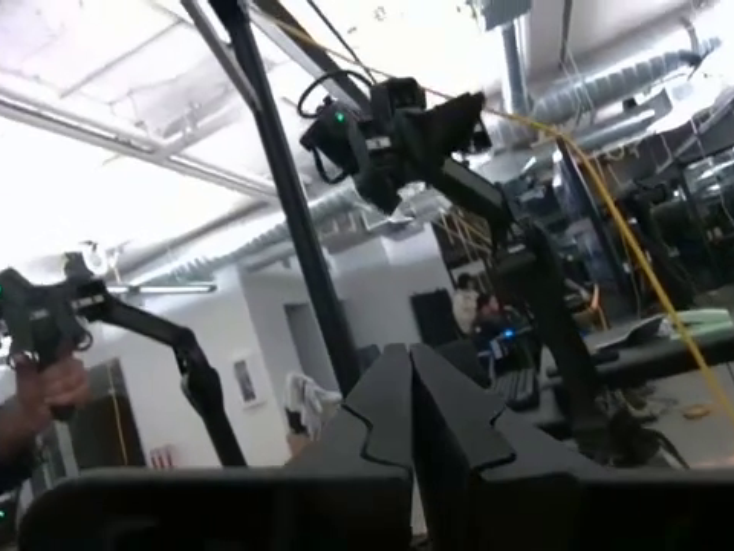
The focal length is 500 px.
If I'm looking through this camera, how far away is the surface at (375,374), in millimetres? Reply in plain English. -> The surface at (375,374) has a depth from the camera of 88 mm.
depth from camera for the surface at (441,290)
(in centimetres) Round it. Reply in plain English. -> The camera sees the surface at (441,290) at a depth of 564 cm.
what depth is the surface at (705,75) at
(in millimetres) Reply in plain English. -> In camera coordinates, the surface at (705,75) has a depth of 4899 mm.
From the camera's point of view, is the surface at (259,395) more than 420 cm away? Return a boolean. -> true
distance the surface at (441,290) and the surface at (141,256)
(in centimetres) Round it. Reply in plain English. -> The distance of the surface at (441,290) from the surface at (141,256) is about 342 cm.
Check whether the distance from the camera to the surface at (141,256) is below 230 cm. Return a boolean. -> false
